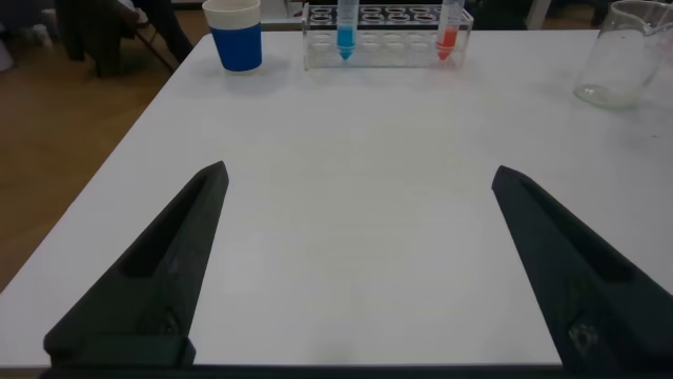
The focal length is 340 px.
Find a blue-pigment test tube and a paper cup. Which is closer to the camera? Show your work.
Blue-pigment test tube: pixel (344, 37), depth ≈ 48.0 cm
Paper cup: pixel (232, 15), depth ≈ 43.4 cm
Comparison: 43.4 < 48.0
Answer: paper cup
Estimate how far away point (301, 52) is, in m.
0.560
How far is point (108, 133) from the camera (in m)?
1.655
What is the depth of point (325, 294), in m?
0.250
